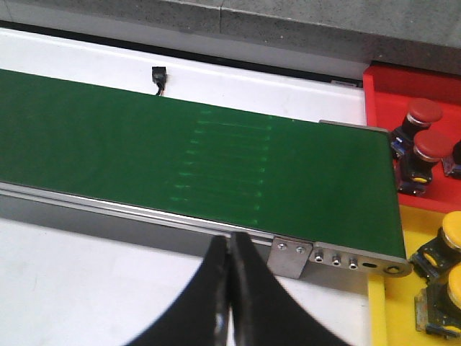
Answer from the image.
Using the yellow tray at pixel (391, 295) as the baseline, is the red tray at pixel (390, 86) farther from the camera or closer to it?
Farther
hey, quick one: which side does the red tray at pixel (390, 86) need to scoot toward to be centred horizontally in the picture?
Left
Taking the small black connector as the fixed target, in which direction, right or left, must the red tray at pixel (390, 86) travel within the frame?
Left
Which is it in the photo: is the yellow button at pixel (451, 220) to the left or to the right of the small black connector?
Right
Should the red button at pixel (423, 109) be slid right or left to be centred horizontally, assuming the camera doesn't move?
Left
Is the small black connector a place that the yellow tray at pixel (391, 295) reaches by moving closer to the camera or farther from the camera?
Farther
On screen, must the yellow button at pixel (451, 220) move down or up to reach the red tray at pixel (390, 86)?
Up
